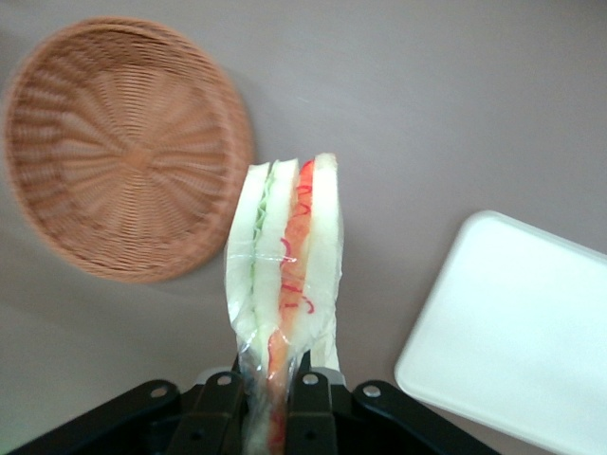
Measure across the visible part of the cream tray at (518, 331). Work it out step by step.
Physical size ≈ 27.1 cm
Edges: (493, 428), (566, 241)
Size in the image = √((566 - 493)² + (428 - 241)²) = 201 px
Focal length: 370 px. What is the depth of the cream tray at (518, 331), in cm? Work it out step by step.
Distance = focal length · physical size / size in the image = 370 · 27.1 / 201 = 49.9 cm
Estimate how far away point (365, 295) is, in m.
0.48
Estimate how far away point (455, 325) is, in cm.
48.0
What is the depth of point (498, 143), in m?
0.44
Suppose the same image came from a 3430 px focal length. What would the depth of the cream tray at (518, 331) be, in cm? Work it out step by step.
Distance = focal length · physical size / size in the image = 3430 · 27.1 / 201 = 462.5 cm
